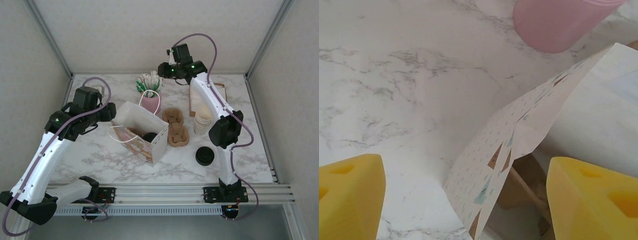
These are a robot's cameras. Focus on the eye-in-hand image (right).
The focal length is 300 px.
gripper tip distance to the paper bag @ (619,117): 171 millimeters.
